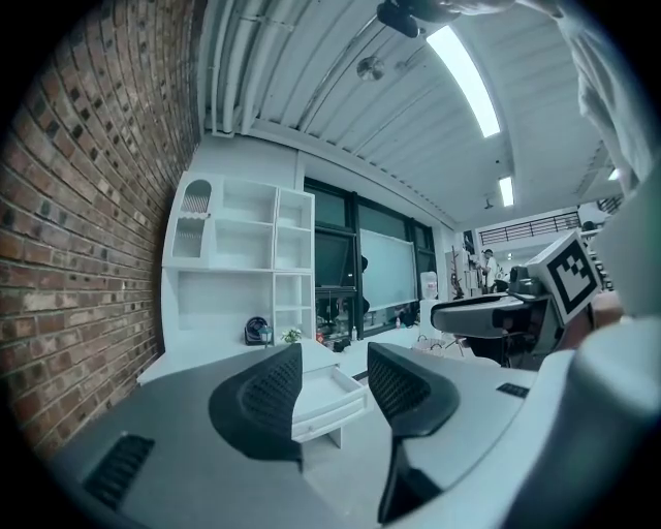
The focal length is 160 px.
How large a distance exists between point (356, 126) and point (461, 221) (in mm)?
4277

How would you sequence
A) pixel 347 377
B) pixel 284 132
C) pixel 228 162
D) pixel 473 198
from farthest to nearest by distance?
1. pixel 473 198
2. pixel 284 132
3. pixel 228 162
4. pixel 347 377

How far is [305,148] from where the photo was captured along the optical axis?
158.6 centimetres

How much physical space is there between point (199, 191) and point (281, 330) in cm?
121.3

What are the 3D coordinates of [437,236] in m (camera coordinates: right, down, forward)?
(2.679, -0.774, 3.554)

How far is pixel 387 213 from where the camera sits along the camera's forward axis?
2880mm

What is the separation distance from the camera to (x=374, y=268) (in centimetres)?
244.0

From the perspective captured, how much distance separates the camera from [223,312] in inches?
41.67

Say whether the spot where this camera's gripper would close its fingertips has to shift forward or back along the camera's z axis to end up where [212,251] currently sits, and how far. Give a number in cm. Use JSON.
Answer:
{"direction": "forward", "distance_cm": 76.5}

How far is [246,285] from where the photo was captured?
1172 mm

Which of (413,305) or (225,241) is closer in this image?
(225,241)

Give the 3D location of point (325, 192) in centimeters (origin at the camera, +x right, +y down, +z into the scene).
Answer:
(-10.7, -110.7, 222.4)

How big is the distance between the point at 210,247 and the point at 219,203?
1.116 feet

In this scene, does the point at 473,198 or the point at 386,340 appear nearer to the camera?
the point at 386,340

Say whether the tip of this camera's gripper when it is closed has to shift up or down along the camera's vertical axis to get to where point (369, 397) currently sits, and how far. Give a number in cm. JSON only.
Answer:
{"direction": "down", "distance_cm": 51.6}

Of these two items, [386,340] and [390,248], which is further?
[390,248]

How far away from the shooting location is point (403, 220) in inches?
126.11

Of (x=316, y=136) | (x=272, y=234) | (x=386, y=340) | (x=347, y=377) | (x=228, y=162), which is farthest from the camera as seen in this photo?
(x=386, y=340)

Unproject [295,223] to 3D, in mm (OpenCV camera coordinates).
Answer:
(-341, -392, 1394)

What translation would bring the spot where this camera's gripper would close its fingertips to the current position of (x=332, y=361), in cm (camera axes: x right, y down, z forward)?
(-1.3, 46.8, 67.1)

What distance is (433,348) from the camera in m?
1.469

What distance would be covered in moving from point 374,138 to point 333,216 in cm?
120.2

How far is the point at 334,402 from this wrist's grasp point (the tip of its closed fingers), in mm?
576

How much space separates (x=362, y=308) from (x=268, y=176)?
1.979 m

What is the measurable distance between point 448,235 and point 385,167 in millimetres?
2964

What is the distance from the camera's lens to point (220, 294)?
3.481 feet

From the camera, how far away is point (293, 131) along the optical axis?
1.486 metres
